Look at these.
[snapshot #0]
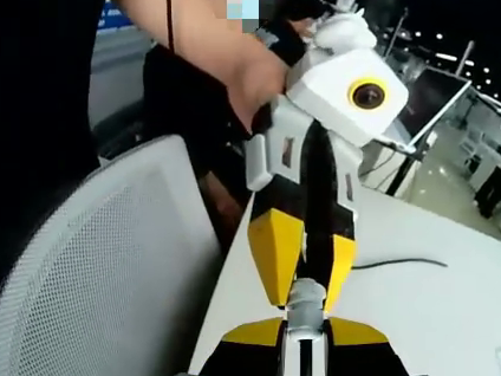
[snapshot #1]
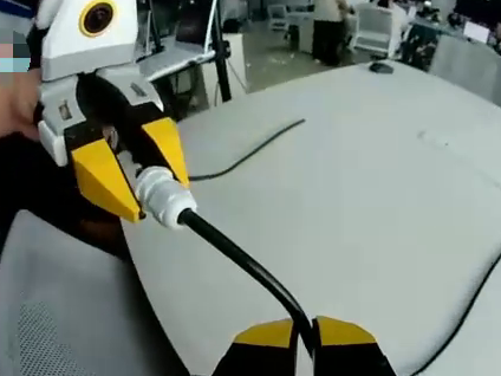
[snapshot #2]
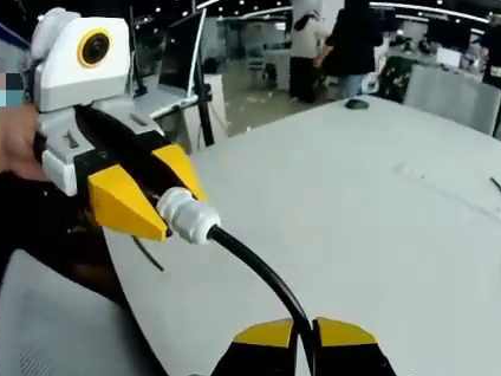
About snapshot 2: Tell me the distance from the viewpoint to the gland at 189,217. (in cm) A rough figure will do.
11
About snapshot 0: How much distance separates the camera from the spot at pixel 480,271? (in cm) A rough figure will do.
42
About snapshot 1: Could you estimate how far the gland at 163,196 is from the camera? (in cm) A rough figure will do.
10
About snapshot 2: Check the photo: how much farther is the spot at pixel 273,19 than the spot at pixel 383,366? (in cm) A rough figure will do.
467
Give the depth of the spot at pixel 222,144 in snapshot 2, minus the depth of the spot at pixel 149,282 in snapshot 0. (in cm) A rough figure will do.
43
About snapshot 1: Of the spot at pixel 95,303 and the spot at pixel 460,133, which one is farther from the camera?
spot at pixel 460,133
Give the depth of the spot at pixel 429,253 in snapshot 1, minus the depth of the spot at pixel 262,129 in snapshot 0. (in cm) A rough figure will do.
10
